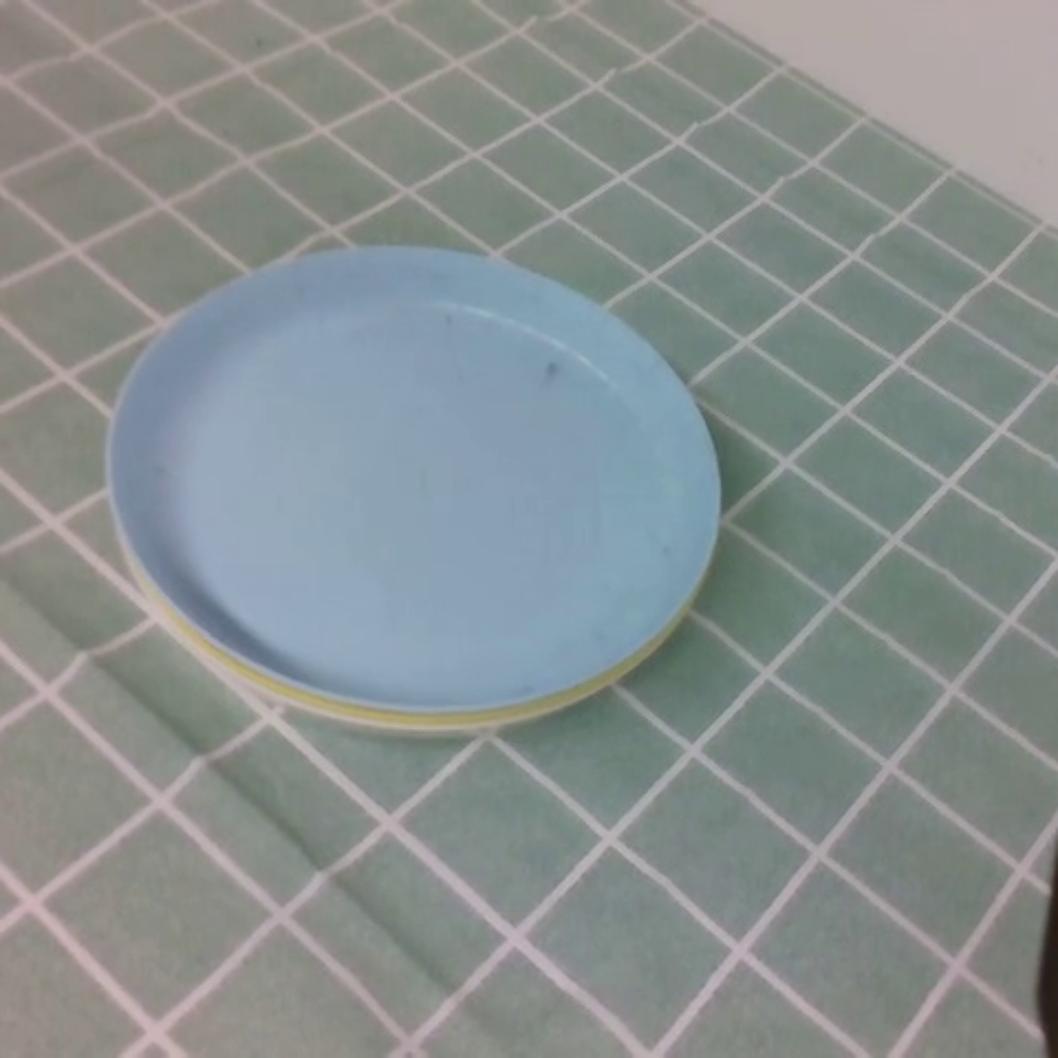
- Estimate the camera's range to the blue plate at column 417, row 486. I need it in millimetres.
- 438 mm
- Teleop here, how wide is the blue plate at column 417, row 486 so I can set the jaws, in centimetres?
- 19.0 cm
